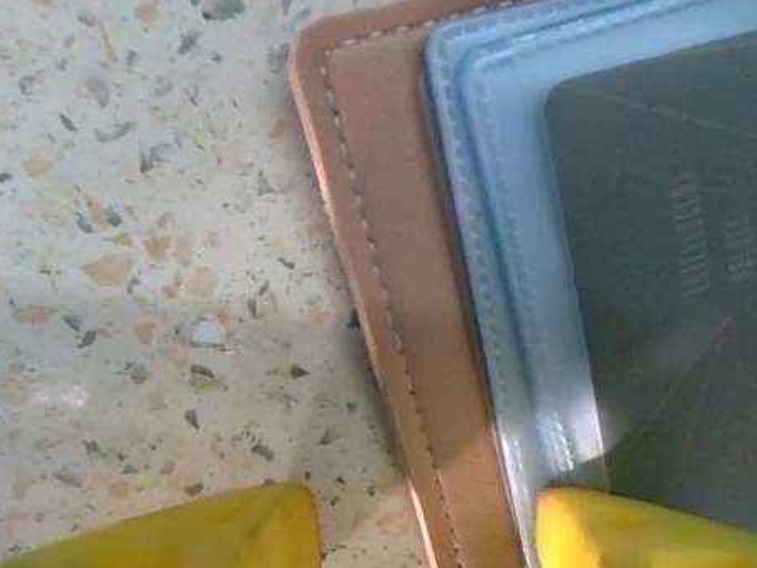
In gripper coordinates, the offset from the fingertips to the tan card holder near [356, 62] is 0.008 metres to the left, 0.061 metres up and 0.010 metres forward.
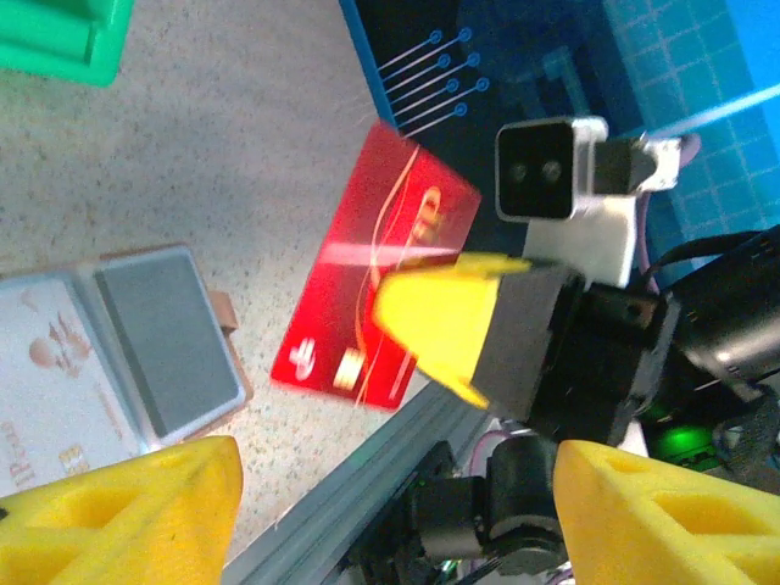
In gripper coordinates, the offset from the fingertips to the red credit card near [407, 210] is 0.003 metres to the right, 0.026 metres up and 0.084 metres forward.
